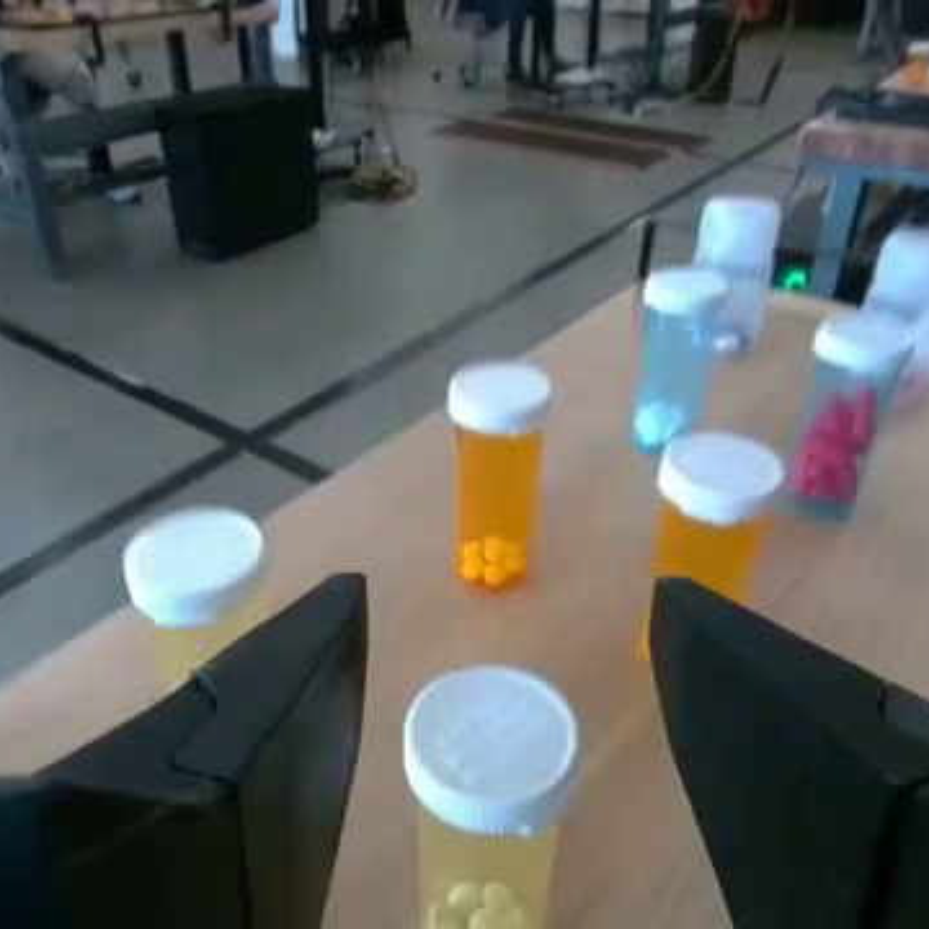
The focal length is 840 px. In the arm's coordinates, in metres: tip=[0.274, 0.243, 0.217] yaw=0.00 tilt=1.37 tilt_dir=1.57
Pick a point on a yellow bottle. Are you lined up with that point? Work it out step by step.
Yellow bottle: pixel (494, 785)
Where the gripper would land if lowered straight down: (520, 753)
Error right in the image ~ -0.004 m
Error up in the image ~ -0.005 m
Image right, in the arm's axes = (cos(yaw), sin(yaw)) = (cos(0.00), sin(0.00)) = (1.000, 0.000)
Image up, in the arm's axes = (-sin(yaw), cos(yaw)) = (0.000, 1.000)
Move = error right * image right + error up * image up = -0.004 * (1.000, 0.000) + (-0.005) * (0.000, 1.000) = (-0.004, -0.005) m
New position = tip + move = (0.274, 0.243) + (-0.004, -0.005) = (0.270, 0.238) m
Distance to move = sqrt((-0.004)**2 + (-0.005)**2) = 0.006 m
Lined up (within 0.02 m)? 0.006 < 0.02, so yes
